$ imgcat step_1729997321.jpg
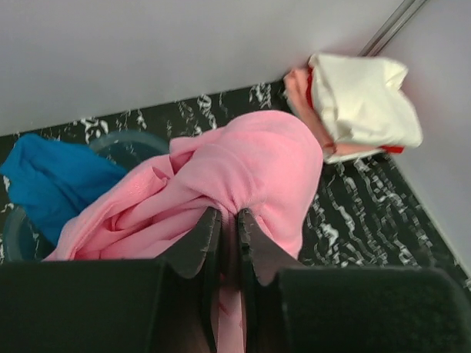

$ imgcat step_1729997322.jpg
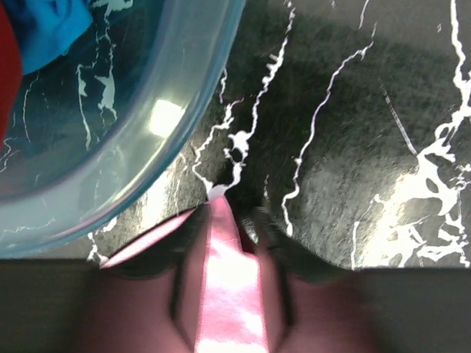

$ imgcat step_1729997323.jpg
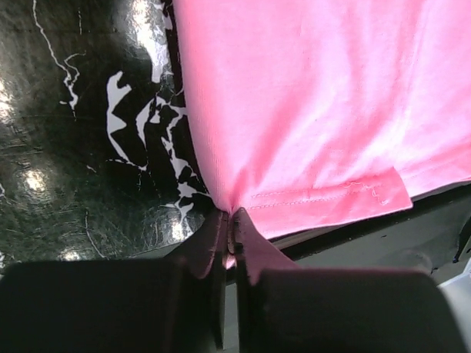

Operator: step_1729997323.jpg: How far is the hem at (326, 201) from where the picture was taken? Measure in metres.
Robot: 0.163
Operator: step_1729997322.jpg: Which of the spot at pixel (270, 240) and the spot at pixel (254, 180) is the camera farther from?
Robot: spot at pixel (254, 180)
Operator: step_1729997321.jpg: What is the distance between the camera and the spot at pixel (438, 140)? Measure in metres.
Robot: 0.656
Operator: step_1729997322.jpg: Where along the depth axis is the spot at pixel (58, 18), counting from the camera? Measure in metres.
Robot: 0.114
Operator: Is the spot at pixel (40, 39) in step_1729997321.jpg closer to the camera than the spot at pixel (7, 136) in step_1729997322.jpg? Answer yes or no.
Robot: no
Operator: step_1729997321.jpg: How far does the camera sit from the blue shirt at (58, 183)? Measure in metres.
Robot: 0.380
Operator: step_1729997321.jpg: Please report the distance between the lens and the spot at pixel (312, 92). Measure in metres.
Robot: 0.614
